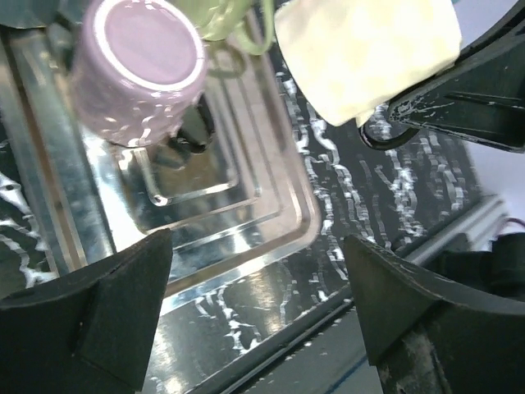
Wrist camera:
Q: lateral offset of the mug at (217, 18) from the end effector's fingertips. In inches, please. Just about 1.7 in left.
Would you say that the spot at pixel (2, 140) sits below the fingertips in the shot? No.
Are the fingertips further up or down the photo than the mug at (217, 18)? The fingertips are further down in the photo.
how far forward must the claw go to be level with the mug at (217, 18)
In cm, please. Close to 25.0 cm.
